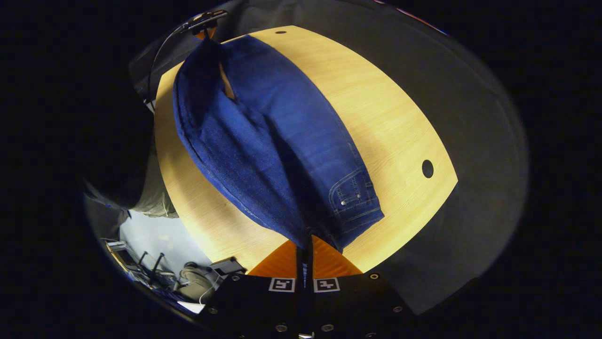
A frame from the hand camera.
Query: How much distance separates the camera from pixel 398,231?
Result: 10.5 in.
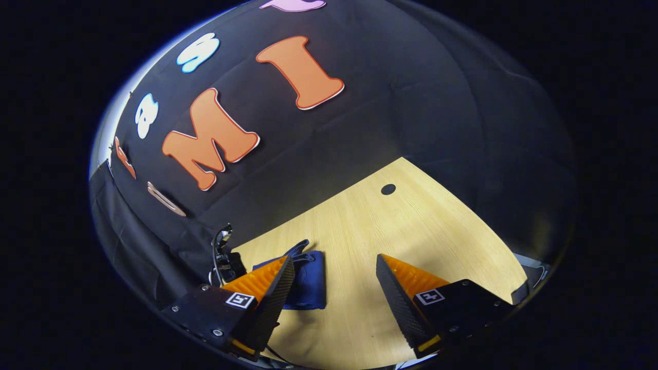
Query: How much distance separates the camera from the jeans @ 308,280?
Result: 15.0 in.
